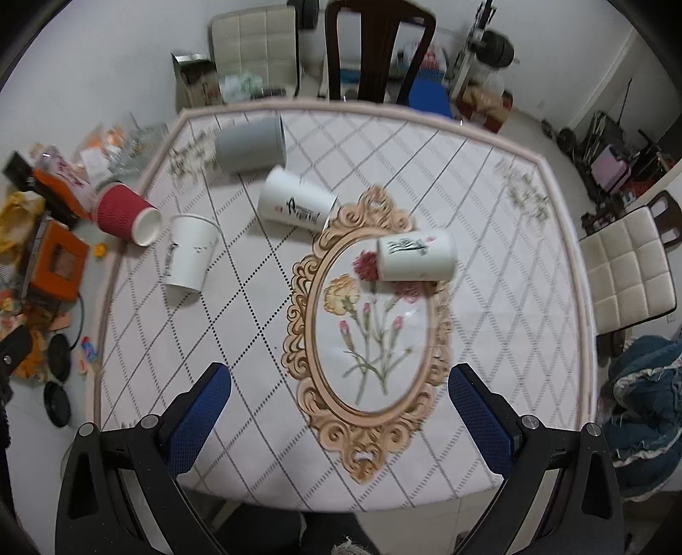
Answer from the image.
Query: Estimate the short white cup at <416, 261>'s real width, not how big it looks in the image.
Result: 2.4 inches.
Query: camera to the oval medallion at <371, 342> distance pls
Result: 12.4 inches.
